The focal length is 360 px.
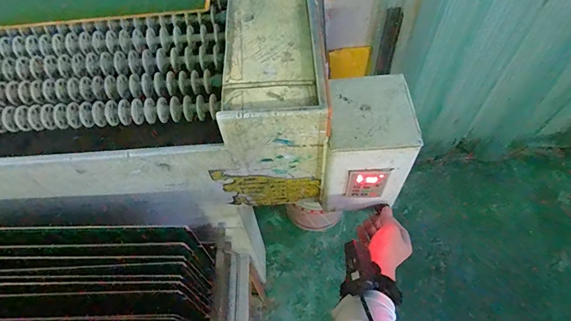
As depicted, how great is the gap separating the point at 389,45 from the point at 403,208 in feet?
2.85

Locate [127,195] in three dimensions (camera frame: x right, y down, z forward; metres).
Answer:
(-0.269, 0.060, 0.618)

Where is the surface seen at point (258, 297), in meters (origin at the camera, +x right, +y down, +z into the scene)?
(-0.092, 0.464, 1.231)

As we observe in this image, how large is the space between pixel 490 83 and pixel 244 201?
1101 mm

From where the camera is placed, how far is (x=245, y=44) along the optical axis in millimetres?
539

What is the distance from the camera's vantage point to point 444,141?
63.39 inches

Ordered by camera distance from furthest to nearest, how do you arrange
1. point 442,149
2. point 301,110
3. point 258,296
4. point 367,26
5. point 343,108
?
1. point 442,149
2. point 258,296
3. point 367,26
4. point 343,108
5. point 301,110

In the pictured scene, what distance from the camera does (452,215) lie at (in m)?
1.55

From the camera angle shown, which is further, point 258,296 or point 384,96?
point 258,296

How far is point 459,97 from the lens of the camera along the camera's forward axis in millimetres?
1365

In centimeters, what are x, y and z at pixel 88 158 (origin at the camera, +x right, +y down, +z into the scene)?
(-28.0, -0.3, 51.8)

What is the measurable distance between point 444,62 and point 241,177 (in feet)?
3.08

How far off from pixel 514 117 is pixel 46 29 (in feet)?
5.22

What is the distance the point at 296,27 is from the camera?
55.9 cm

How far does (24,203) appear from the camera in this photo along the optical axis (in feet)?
2.05

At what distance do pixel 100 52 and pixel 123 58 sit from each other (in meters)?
0.05

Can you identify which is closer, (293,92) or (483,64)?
(293,92)

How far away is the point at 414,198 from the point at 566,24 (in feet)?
2.89

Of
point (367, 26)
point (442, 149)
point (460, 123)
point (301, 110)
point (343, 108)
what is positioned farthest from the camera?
point (442, 149)

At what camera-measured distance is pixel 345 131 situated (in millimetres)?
504

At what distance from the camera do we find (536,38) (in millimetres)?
1148

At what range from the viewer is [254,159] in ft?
1.77

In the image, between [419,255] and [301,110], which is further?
[419,255]
